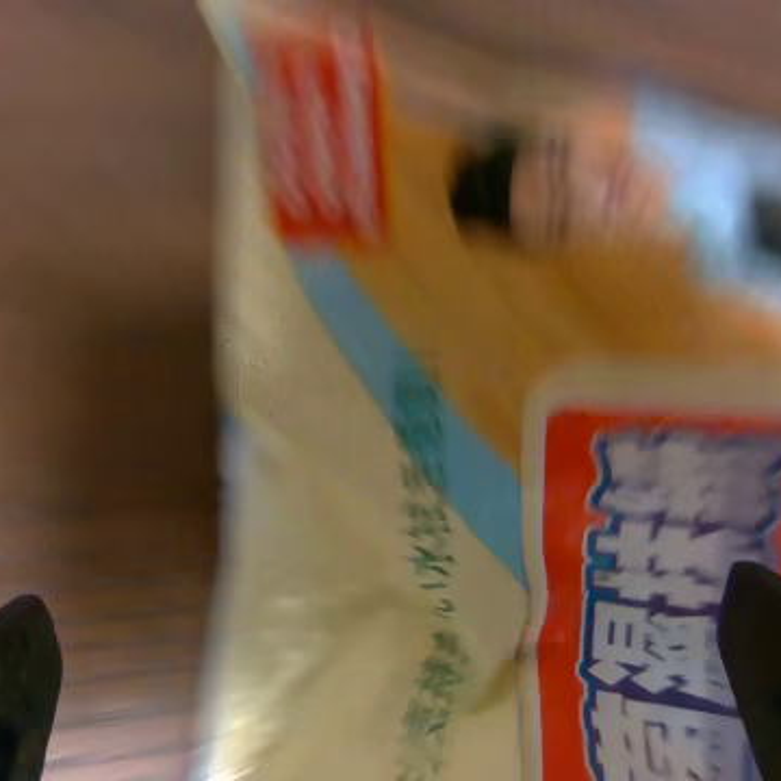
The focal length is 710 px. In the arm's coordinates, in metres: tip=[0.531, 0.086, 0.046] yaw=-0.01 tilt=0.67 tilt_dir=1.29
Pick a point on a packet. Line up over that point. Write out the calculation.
Packet: at (530, 207)
Spot straight below the gripper: (315, 610)
Error right in the image ≈ 0.049 m
Error up in the image ≈ 0.092 m
Image right, in the arm's axes = (cos(yaw), sin(yaw)) = (cos(-0.01), sin(-0.01)) = (1.000, -0.010)
Image up, in the arm's axes = (-sin(yaw), cos(yaw)) = (0.010, 1.000)
Move = error right · image right + error up · image up = 0.049 · (1.000, -0.010) + 0.092 · (0.010, 1.000) = (0.050, 0.092) m
Target = tip + move = (0.531, 0.086) + (0.050, 0.092) = (0.581, 0.178) m
Length of the move = √(0.050² + 0.092²) = 0.105 m
Lined up to begin with (within 0.02 m)? 0.105 ≥ 0.02, so no
